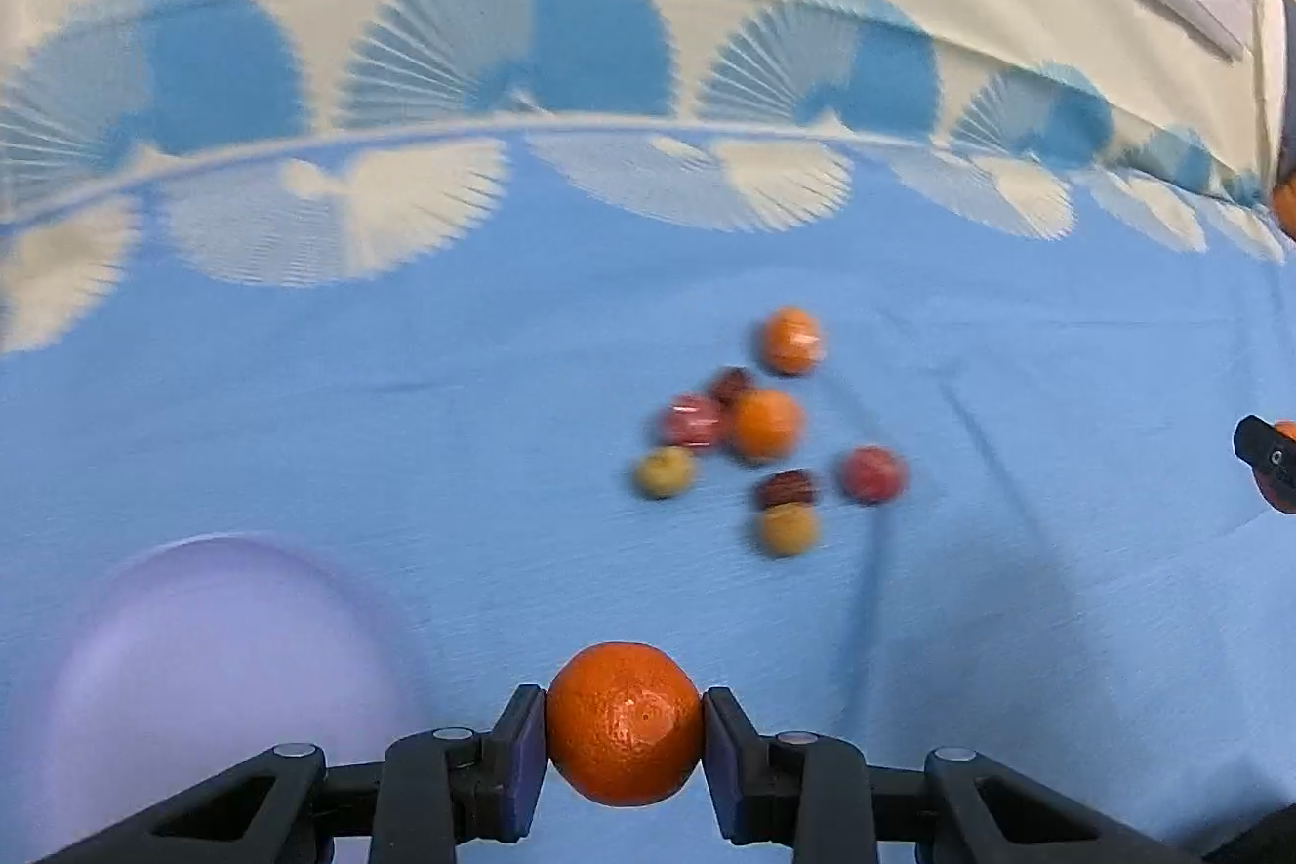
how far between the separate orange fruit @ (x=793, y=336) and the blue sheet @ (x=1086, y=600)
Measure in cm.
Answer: 23.0 cm
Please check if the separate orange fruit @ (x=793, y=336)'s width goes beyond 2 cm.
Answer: Yes
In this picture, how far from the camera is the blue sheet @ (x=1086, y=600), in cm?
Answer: 34.9 cm
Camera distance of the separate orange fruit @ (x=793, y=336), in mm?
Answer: 408 mm
